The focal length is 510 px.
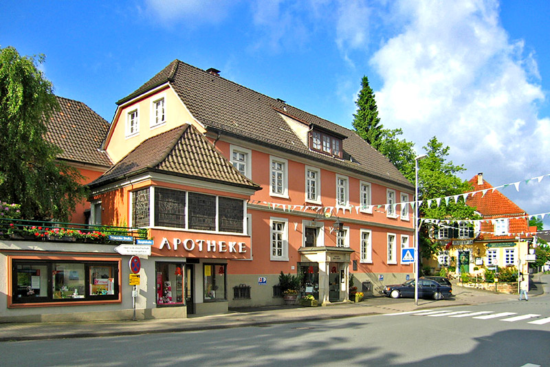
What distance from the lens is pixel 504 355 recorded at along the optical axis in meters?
10.8

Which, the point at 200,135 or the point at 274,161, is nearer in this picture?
the point at 200,135

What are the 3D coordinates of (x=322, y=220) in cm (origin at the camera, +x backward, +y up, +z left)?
(-2870, -208, -266)

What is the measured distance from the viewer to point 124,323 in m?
15.8

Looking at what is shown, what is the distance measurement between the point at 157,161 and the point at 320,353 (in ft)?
34.6

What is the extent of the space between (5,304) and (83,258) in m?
2.60

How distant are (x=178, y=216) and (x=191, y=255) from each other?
1.54 meters

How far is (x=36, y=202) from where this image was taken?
18516 millimetres

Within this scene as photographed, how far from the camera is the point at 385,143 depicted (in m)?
47.0

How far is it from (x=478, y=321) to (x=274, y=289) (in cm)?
1032

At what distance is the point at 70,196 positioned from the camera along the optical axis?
2002 cm

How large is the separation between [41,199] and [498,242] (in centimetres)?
4041

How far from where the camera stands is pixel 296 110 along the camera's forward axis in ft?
111

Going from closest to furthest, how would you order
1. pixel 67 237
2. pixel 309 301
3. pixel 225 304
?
pixel 67 237, pixel 225 304, pixel 309 301

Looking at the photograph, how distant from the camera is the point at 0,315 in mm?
14242

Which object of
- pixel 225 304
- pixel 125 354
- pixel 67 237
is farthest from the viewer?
pixel 225 304

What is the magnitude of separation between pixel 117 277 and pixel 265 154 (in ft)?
35.8

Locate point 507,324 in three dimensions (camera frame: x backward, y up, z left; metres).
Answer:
(-17.03, -4.71, -7.80)

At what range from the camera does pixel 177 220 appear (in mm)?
18656

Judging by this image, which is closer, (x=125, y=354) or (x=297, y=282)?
(x=125, y=354)

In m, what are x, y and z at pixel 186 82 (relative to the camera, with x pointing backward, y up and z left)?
(-25.72, 5.10, 4.47)

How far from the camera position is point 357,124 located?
5175 cm

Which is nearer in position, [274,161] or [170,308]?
[170,308]
